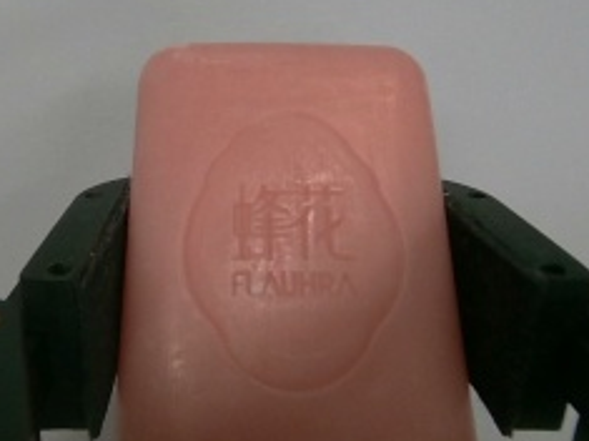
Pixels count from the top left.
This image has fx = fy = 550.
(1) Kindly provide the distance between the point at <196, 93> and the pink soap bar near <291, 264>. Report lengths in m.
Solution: Approximately 0.031 m.
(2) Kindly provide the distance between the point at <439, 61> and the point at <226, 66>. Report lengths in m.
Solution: Approximately 0.080 m.
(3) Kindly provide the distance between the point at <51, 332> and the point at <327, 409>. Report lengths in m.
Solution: Approximately 0.038 m.
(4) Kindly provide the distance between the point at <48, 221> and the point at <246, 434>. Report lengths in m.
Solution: Approximately 0.070 m.
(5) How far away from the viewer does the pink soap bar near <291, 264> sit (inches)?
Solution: Approximately 3.2 in.
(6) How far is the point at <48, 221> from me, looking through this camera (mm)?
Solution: Approximately 116 mm.
